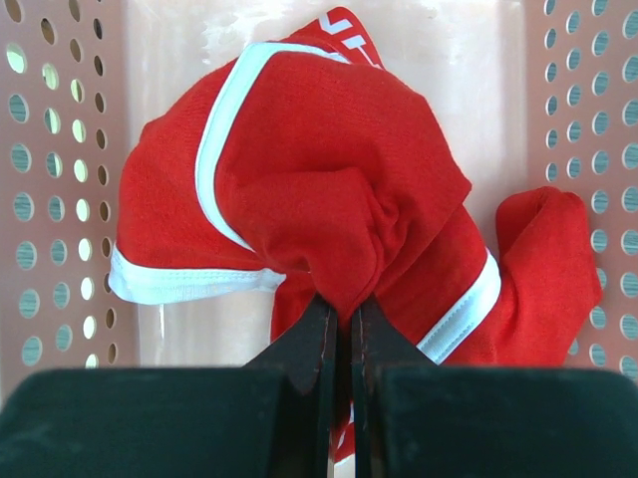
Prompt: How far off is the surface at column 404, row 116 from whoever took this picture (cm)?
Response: 11.8

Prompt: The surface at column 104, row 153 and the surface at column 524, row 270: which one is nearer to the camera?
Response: surface at column 524, row 270

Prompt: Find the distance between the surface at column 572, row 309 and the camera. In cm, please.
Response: 15.4

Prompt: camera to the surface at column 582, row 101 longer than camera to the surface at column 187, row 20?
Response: no

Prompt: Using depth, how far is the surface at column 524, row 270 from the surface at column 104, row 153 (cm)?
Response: 17.5

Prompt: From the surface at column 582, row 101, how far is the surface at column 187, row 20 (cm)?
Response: 17.5

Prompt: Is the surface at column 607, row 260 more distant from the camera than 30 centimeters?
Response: no

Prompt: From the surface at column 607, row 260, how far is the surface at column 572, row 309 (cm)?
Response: 2.3

